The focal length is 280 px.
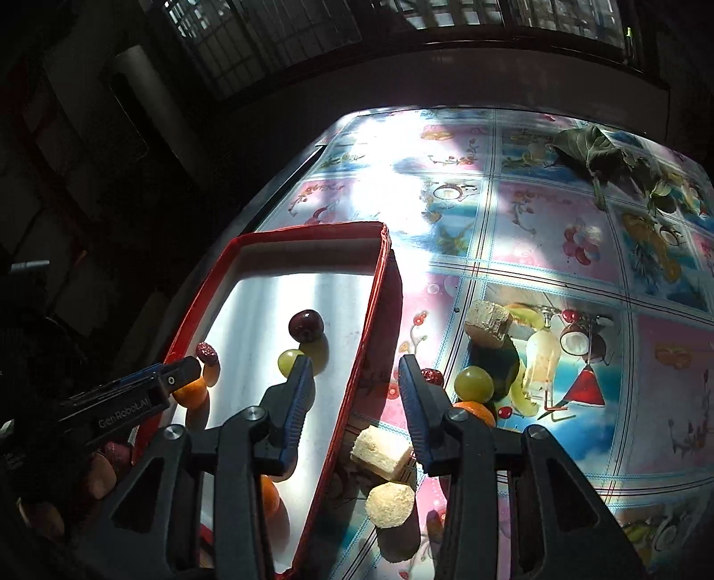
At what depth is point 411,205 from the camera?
28.4cm

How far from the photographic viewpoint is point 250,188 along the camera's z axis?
5.701ft

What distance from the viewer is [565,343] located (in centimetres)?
14.8

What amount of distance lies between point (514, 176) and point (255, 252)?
323 millimetres

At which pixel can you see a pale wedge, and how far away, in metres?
(487, 328), 0.151 metres

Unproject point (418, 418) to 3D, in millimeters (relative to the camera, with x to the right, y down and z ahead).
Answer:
(21, 41, 82)

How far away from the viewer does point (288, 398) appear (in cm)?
8.8

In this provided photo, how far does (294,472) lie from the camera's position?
0.158m

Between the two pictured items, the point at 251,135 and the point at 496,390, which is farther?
the point at 251,135

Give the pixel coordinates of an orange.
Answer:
(475,411)

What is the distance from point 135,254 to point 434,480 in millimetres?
1756

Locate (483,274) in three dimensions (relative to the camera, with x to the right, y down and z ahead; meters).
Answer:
(0.105, -0.016, 0.204)

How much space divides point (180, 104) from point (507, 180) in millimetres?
1952

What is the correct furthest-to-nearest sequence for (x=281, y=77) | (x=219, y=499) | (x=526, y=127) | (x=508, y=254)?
(x=281, y=77) → (x=526, y=127) → (x=508, y=254) → (x=219, y=499)

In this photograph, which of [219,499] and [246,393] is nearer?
[219,499]

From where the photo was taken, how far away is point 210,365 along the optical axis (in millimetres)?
235

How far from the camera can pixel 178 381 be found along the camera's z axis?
5.83 inches

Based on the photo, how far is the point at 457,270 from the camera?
215 mm

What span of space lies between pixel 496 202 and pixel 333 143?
0.337 metres
